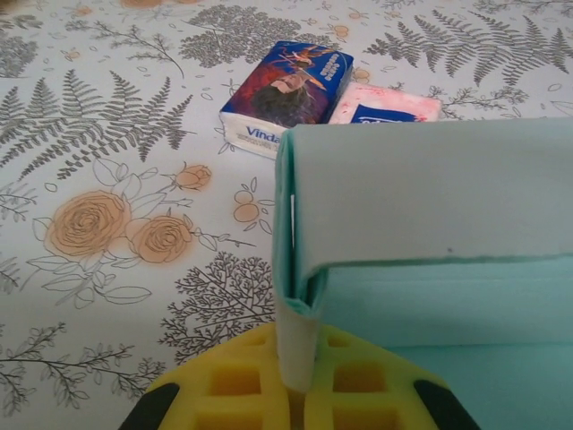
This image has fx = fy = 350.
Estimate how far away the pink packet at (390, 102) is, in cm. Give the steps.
True span ≈ 5.3 cm
Opposite edges: (338, 102), (440, 102)
Span in pixels = 440 - 338 = 102 px
Distance from the camera = focal length × true span / span in pixels = 350 × 5.3 / 102 = 18.2 cm
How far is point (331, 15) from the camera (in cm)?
28.6
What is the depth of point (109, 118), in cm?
21.9
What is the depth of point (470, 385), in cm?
12.4
